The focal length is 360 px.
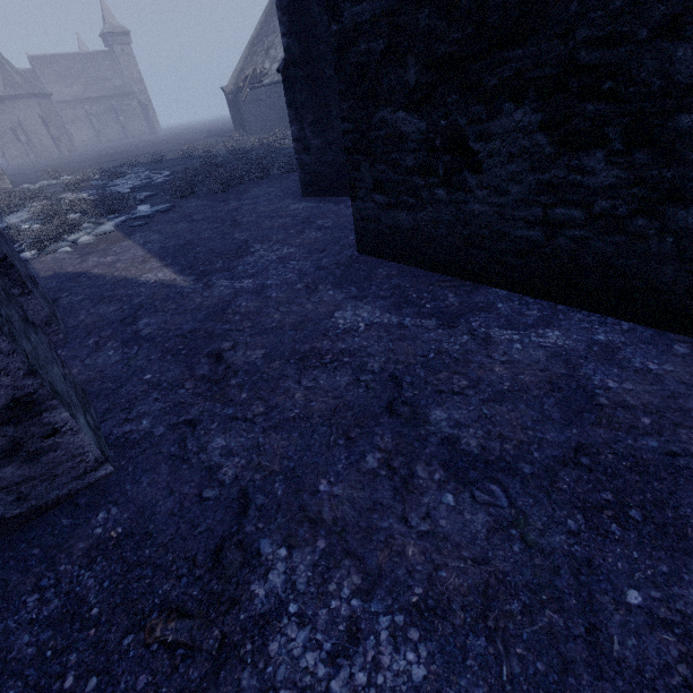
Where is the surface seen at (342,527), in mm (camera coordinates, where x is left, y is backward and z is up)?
(19, -1770, -886)

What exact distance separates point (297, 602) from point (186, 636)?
47cm

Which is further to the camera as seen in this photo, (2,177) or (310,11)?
(2,177)

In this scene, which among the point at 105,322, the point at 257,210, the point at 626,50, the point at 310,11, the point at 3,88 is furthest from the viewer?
the point at 3,88

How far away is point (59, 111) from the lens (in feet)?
195

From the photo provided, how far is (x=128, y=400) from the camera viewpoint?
284 centimetres

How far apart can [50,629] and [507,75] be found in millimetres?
4077

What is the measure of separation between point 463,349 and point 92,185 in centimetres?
1857

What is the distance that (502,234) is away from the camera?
3156 millimetres

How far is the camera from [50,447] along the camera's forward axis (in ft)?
6.44

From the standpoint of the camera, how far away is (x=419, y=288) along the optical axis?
369cm

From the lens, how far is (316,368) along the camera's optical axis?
112 inches

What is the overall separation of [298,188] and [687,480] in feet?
28.4

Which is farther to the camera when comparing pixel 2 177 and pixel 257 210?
pixel 2 177

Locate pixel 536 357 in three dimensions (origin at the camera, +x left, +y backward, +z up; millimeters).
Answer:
(-1351, -2588, -78)

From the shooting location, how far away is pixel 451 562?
1577mm

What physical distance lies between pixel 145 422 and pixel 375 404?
1.65m

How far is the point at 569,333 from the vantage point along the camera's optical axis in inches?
108

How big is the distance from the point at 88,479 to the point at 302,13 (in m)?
7.21

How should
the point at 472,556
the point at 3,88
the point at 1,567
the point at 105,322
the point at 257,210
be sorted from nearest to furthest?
the point at 472,556 < the point at 1,567 < the point at 105,322 < the point at 257,210 < the point at 3,88

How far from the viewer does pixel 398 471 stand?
6.50 feet

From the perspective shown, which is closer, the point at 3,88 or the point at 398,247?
the point at 398,247

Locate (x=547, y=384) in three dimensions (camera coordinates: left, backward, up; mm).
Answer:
(-1305, -2358, -247)
